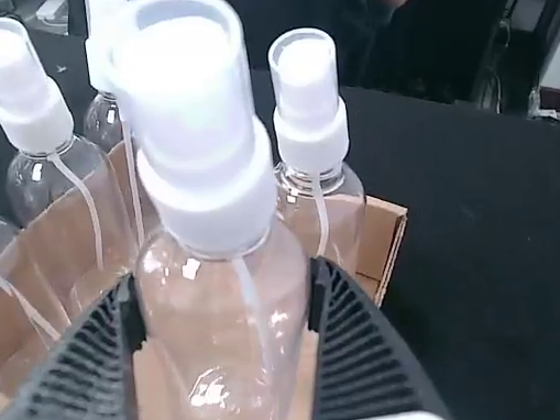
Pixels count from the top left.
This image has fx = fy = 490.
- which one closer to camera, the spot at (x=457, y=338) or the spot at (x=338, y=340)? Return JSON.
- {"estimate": "spot at (x=338, y=340)"}
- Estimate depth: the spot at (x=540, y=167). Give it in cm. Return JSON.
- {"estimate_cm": 35.6}
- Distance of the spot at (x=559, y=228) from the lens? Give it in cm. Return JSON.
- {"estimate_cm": 31.6}
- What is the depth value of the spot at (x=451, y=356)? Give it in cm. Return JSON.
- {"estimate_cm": 25.2}
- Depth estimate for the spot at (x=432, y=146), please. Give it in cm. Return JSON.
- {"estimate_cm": 37.2}
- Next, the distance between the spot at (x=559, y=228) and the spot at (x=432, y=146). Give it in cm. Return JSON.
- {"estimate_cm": 10.1}
